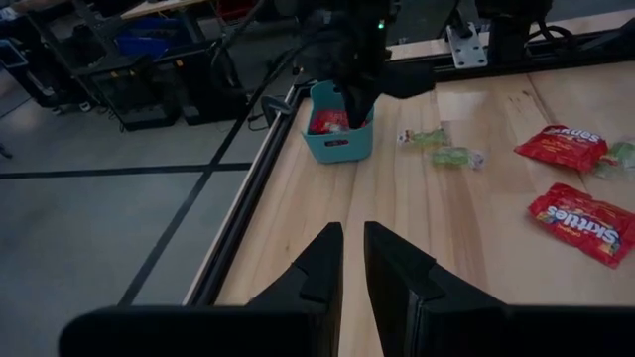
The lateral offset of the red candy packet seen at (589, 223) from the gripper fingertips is 10 inches to the right.
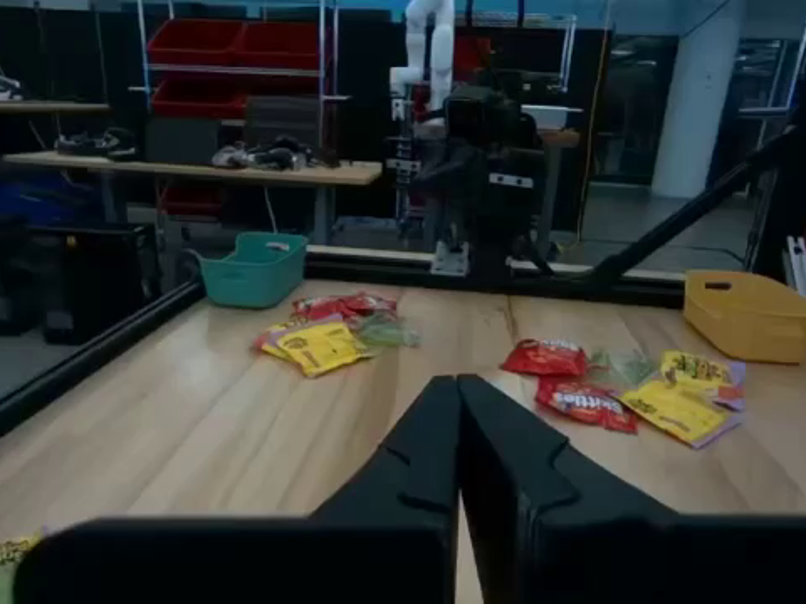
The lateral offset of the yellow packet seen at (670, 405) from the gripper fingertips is 9 inches to the right.
